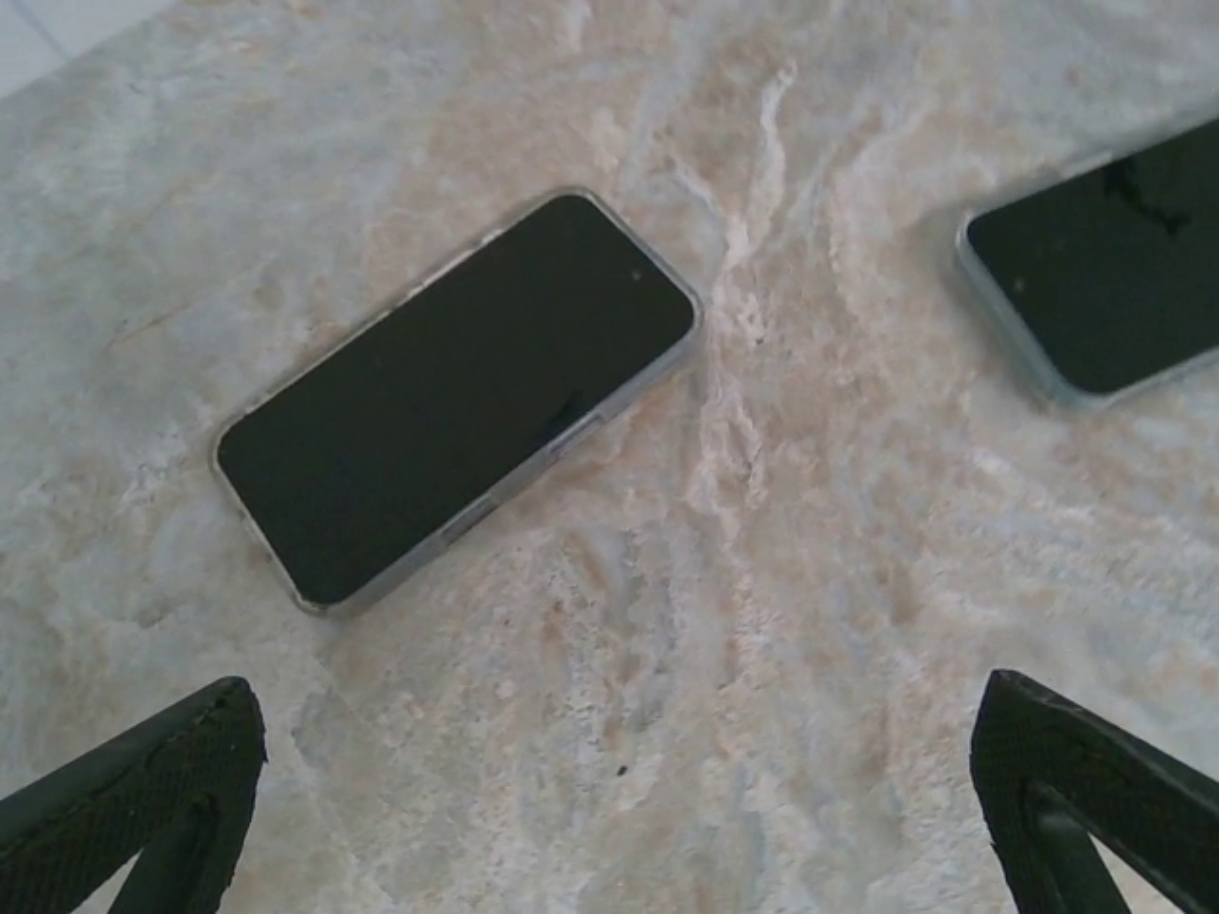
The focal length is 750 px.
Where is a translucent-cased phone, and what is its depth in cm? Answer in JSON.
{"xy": [458, 391], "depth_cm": 23.0}
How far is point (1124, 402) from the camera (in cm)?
22.6
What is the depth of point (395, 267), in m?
0.26
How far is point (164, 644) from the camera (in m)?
0.22
